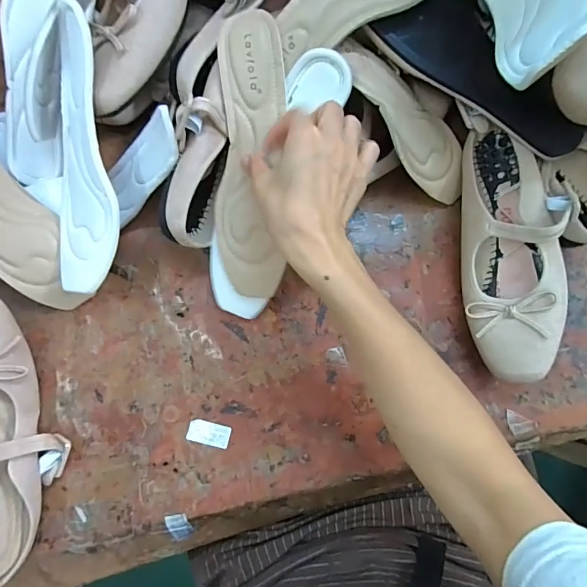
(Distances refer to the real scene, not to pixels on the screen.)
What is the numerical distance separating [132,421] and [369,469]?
234mm

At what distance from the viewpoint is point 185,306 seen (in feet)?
1.381

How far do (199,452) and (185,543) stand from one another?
0.099 meters

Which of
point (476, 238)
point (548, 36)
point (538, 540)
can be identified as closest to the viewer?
point (538, 540)

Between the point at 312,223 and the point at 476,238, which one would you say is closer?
the point at 312,223

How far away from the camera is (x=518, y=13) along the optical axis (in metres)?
0.329

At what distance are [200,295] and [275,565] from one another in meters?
0.286

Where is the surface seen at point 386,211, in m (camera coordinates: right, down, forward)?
(0.099, -0.087, 0.442)

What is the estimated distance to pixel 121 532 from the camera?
394 mm

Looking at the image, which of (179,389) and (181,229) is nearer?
(181,229)

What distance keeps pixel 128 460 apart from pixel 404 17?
1.559ft

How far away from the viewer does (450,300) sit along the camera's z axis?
428mm

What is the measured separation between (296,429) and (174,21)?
391mm

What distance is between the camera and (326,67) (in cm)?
35.1

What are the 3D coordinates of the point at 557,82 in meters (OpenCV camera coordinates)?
(0.200, -0.159, 0.316)

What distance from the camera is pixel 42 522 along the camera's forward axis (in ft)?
1.282

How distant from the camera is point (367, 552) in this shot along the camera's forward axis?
0.407 meters

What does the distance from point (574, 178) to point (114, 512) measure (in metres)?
0.567

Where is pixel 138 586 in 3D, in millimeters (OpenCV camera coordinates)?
(-404, 763, 1090)

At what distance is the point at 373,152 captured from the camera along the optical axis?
1.092ft

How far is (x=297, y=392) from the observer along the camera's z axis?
1.342 feet

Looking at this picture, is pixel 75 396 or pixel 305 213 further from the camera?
pixel 75 396

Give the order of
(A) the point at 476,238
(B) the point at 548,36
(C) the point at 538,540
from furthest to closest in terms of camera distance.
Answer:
(A) the point at 476,238
(B) the point at 548,36
(C) the point at 538,540
